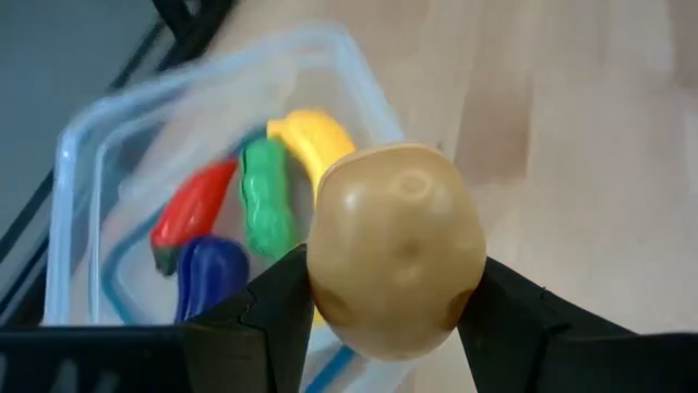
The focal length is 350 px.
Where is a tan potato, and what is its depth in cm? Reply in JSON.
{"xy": [396, 238], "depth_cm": 7.4}
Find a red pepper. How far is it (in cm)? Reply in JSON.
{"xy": [190, 213], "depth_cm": 20.7}
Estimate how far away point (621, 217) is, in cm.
21.0
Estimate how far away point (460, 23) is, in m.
0.304
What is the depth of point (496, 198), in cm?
22.7
